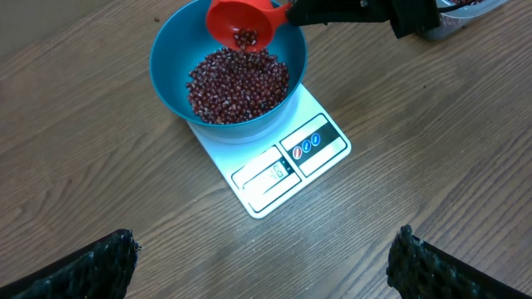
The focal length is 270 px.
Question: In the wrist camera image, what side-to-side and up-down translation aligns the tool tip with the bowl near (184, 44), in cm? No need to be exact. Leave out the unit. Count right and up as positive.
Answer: [-10, +4]

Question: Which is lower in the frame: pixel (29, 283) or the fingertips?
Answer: Pixel (29, 283)

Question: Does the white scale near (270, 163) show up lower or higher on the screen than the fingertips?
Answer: Higher

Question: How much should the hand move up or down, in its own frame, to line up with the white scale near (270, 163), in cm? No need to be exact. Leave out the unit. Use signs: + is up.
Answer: -9

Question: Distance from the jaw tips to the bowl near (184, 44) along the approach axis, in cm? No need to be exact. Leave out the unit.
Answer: 28

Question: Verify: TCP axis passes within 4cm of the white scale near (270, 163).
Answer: No

